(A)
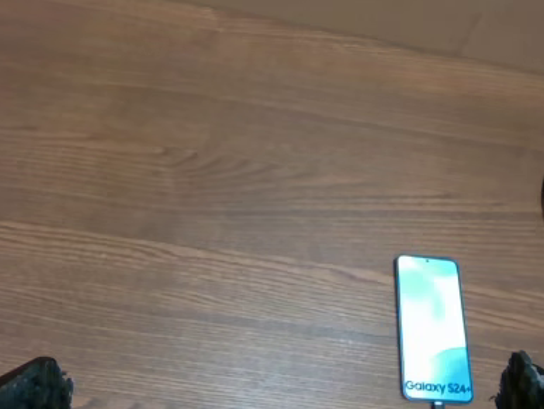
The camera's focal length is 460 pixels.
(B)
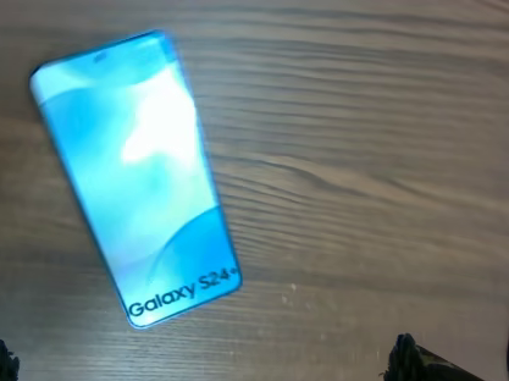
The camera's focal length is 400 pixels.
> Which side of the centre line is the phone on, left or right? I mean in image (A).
Right
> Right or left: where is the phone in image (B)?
Left
